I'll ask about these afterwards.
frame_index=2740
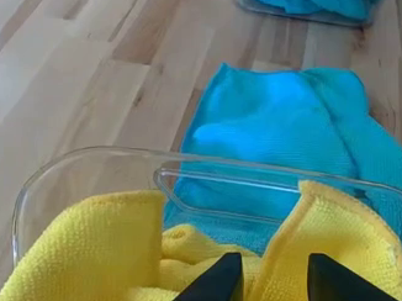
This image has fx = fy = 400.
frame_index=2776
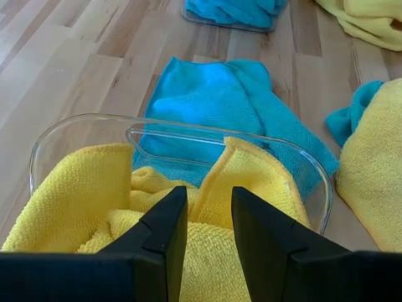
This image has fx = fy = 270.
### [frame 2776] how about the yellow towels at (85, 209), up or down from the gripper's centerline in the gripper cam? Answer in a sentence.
To point right at the yellow towels at (85, 209), the image-frame shift for the gripper is down.

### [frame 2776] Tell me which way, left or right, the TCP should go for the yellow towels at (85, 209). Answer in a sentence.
Relative to my fingers, the yellow towels at (85, 209) are on my left.

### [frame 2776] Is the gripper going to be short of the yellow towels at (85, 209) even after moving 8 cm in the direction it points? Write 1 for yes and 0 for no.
0

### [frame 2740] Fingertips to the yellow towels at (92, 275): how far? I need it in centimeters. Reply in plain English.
Straight-line range from the fingertips to the yellow towels at (92, 275): 8.3 cm.

